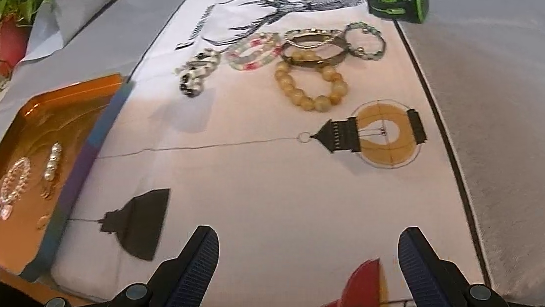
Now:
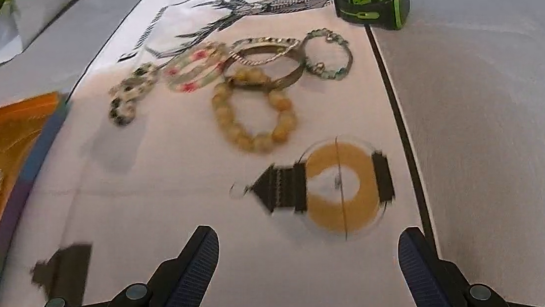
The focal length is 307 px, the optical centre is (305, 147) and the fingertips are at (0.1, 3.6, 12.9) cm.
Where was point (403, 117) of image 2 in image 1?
[429, 88]
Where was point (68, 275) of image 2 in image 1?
[143, 219]
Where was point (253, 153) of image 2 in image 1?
[314, 111]
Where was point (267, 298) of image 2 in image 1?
[334, 213]
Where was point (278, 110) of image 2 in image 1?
[331, 81]
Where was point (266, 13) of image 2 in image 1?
[308, 10]
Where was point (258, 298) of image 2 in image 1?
[326, 214]
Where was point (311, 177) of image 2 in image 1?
[362, 127]
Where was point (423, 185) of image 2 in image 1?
[448, 134]
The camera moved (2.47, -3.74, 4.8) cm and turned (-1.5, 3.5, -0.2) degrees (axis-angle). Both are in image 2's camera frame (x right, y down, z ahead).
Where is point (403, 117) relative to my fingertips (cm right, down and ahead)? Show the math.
In image 1: (429, 88)
Lens distortion: too large to triangulate
Depth by eye ≈ 19.7 cm
Right of the camera ≈ 6.5 cm
Down from the camera ≈ -2.0 cm
From the fingertips = (right, down, depth) - fingertips = (6.5, -2.0, 19.7) - (0.1, 3.6, 12.9) = (6.4, -5.6, 6.8) cm
Would closing now pinch that exact spot? no
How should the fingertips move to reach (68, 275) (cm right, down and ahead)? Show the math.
In image 1: (143, 219)
Lens distortion: too large to triangulate
Depth by eye ≈ 14.1 cm
Right of the camera ≈ -15.4 cm
Down from the camera ≈ 8.2 cm
From the fingertips = (right, down, depth) - fingertips = (-15.4, 8.2, 14.1) - (0.1, 3.6, 12.9) = (-15.5, 4.6, 1.2) cm
Would closing now pinch that exact spot? no
